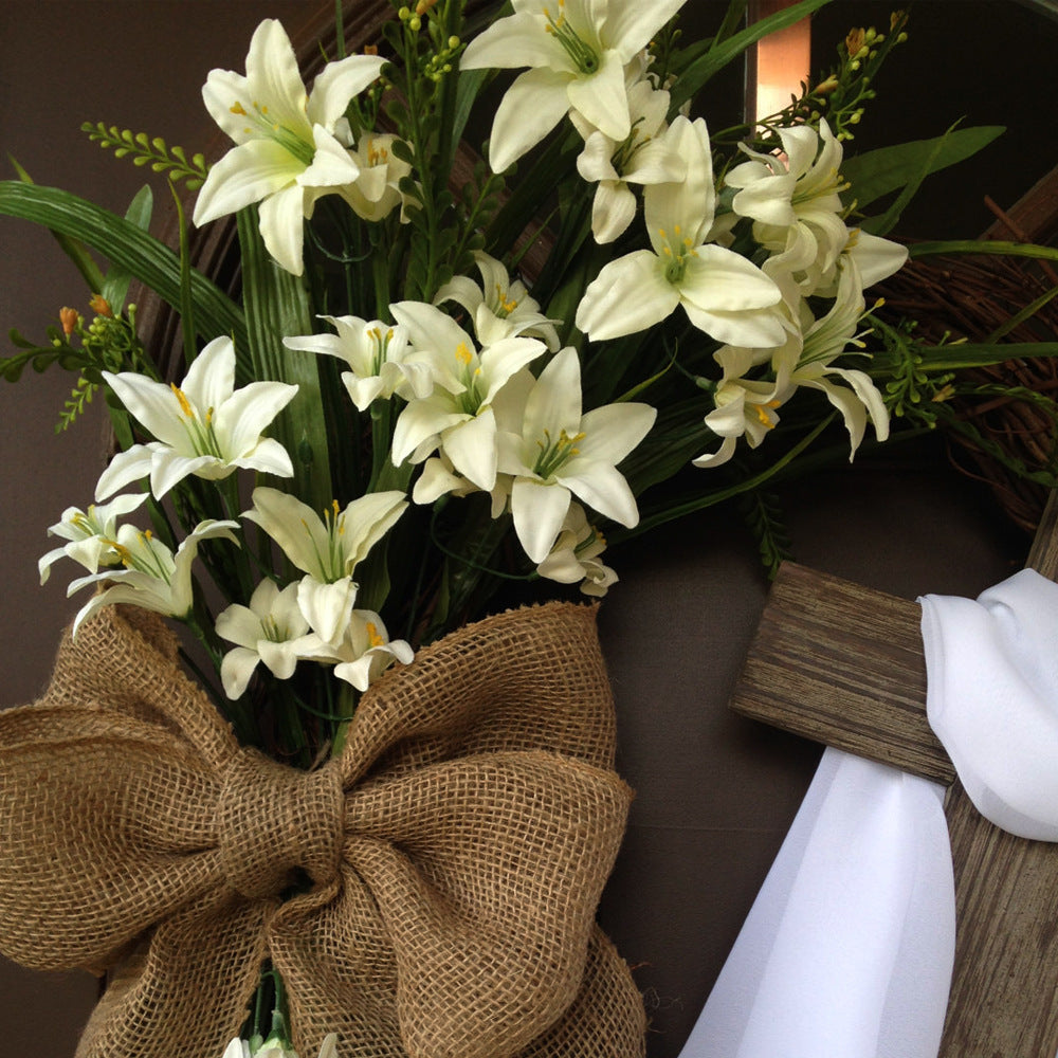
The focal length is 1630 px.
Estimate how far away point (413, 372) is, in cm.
59.3
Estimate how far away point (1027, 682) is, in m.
0.684
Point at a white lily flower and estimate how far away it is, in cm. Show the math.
Location: (280, 138)
Endpoints: (268, 250), (283, 28)
Size in the image = √((283 − 268)² + (250 − 28)²) = 223 px
True size ≈ 8.6 cm
Depth = focal length × true size / size in the image = 1630 × 8.6 / 223 = 62.9 cm
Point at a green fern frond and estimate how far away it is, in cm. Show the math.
Location: (149, 153)
Endpoints: (81, 125), (205, 177)
Size in the image = √((205 − 81)² + (177 − 125)²) = 134 px
True size ≈ 5.7 cm
Depth = focal length × true size / size in the image = 1630 × 5.7 / 134 = 69.3 cm
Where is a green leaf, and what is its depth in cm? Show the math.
Location: (283, 363)
Endpoints: (249, 206), (321, 509)
Size in the image = √((321 − 249)² + (509 − 206)²) = 311 px
True size ≈ 12.9 cm
Depth = focal length × true size / size in the image = 1630 × 12.9 / 311 = 67.6 cm
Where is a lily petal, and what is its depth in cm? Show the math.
Location: (527, 114)
Endpoints: (491, 165), (558, 72)
Size in the image = √((558 − 491)² + (165 − 72)²) = 115 px
True size ≈ 4.4 cm
Depth = focal length × true size / size in the image = 1630 × 4.4 / 115 = 62.4 cm
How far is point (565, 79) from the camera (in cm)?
63.5
